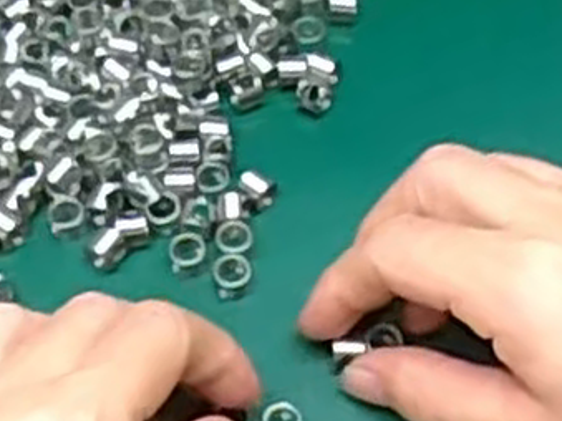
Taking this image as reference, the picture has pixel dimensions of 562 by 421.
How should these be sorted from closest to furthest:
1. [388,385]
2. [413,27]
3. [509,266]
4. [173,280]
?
[509,266] < [388,385] < [173,280] < [413,27]

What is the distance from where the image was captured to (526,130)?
0.376 metres

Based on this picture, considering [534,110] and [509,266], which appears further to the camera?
[534,110]

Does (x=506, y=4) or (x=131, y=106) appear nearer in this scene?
(x=131, y=106)

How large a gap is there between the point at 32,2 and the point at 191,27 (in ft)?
0.174

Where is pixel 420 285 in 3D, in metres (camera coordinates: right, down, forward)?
(0.033, 0.018, 0.287)

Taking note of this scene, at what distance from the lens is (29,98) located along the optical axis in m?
0.368

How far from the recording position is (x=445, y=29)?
0.394m

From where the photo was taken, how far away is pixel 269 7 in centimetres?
38.5

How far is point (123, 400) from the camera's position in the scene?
0.261m

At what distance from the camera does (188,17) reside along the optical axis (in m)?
0.378

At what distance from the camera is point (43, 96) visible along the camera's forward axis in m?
0.369

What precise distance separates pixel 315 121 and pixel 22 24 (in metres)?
0.097

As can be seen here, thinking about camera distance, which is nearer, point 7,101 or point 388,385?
point 388,385

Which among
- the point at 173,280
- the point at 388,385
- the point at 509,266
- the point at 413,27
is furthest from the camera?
the point at 413,27

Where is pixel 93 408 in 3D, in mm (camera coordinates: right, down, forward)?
(-38, 41, 255)

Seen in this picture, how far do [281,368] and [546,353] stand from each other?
0.282 feet

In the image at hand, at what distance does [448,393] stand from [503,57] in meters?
0.134

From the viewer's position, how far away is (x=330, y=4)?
39.1 centimetres

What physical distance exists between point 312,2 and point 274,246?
0.289 ft

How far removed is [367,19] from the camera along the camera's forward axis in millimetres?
394

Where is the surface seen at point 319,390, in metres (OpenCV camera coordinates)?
(0.010, 0.048, 0.326)

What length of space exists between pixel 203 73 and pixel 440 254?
0.116 meters
